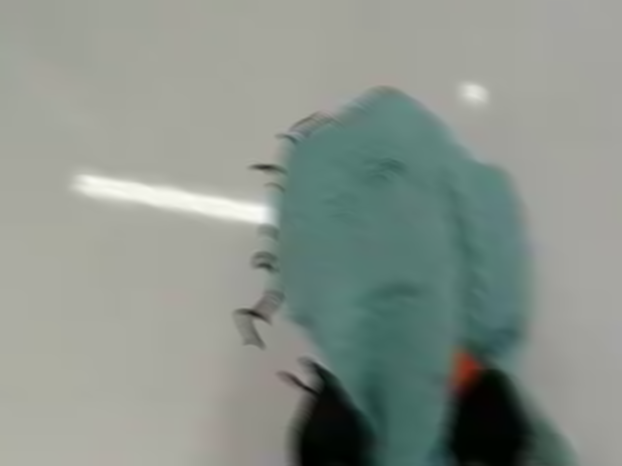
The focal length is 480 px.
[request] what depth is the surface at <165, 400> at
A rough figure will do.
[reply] 21 cm
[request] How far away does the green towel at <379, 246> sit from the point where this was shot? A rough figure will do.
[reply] 14 cm
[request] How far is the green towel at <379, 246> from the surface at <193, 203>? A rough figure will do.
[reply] 13 cm
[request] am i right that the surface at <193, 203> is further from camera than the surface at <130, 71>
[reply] No
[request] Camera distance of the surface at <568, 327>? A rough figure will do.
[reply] 19 cm
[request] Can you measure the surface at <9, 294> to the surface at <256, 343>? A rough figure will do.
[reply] 12 cm
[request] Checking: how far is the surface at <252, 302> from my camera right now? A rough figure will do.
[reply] 22 cm
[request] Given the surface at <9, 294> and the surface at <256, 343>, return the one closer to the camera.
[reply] The surface at <256, 343>
